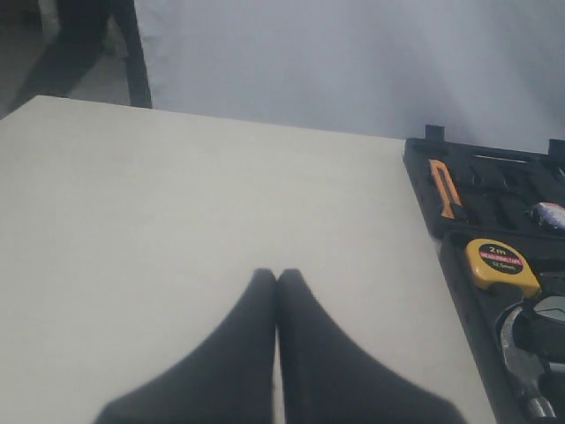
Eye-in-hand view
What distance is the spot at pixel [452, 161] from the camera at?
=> ~501 mm
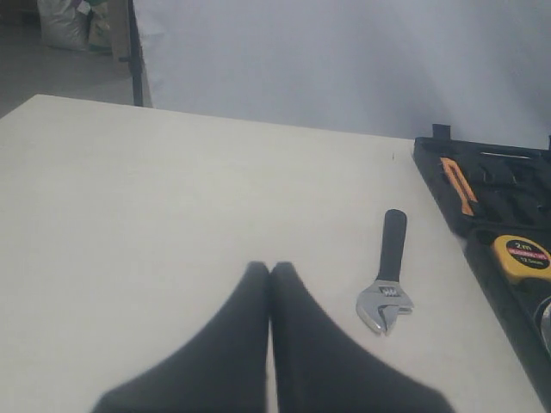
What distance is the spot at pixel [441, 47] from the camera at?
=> ~693 mm
